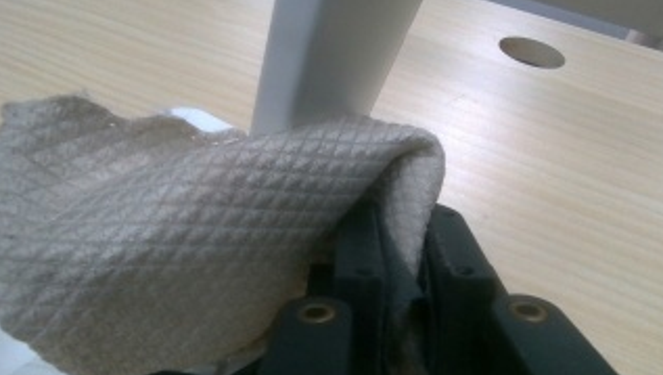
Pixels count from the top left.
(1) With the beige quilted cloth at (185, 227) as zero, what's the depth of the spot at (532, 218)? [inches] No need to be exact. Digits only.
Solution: 5
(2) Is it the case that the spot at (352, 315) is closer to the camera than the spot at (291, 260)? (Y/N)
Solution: Y
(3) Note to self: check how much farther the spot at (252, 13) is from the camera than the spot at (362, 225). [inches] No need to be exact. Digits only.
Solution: 9
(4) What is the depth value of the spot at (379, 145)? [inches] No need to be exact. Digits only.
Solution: 4
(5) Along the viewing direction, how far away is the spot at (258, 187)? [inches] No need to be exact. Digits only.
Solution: 3
